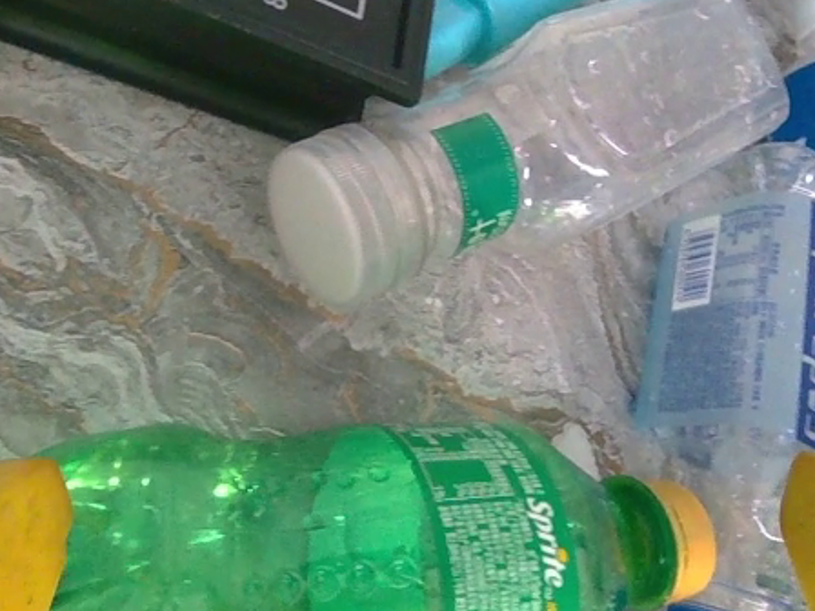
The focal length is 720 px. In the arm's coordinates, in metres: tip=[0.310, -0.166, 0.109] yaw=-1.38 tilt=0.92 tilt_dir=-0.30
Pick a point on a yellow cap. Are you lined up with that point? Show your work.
Yellow cap: pixel (686, 513)
Going straight down, the gripper lands at: (314, 491)
Error right in the image ≈ 0.107 m
Error up in the image ≈ -0.007 m
Image right, in the arm's axes = (cos(yaw), sin(yaw)) = (cos(-1.38), sin(-1.38)) = (0.190, -0.982)
Image up, in the arm's axes = (-sin(yaw), cos(yaw)) = (0.982, 0.190)
Move = error right × image right + error up × image up = 0.107 × (0.190, -0.982) + (-0.007) × (0.982, 0.190) = (0.013, -0.106) m
Goal = tip + move = (0.310, -0.166) + (0.013, -0.106) = (0.323, -0.272) m
Distance to move = √(0.013² + (-0.106)²) = 0.107 m
Lined up (within 0.02 m)? 0.107 ≥ 0.02, so no
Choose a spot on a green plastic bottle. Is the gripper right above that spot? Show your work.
Green plastic bottle: pixel (441, 544)
Going straight down, the gripper lands at: (314, 491)
Error right in the image ≈ 0.023 m
Error up in the image ≈ -0.009 m
Image right, in the arm's axes = (cos(yaw), sin(yaw)) = (cos(-1.38), sin(-1.38)) = (0.190, -0.982)
Image up, in the arm's axes = (-sin(yaw), cos(yaw)) = (0.982, 0.190)
Move = error right × image right + error up × image up = 0.023 × (0.190, -0.982) + (-0.009) × (0.982, 0.190) = (-0.004, -0.024) m
Goal = tip + move = (0.310, -0.166) + (-0.004, -0.024) = (0.306, -0.190) m
Distance to move = √((-0.004)² + (-0.024)²) = 0.024 m
Lined up (within 0.02 m)? 0.024 ≥ 0.02, so no
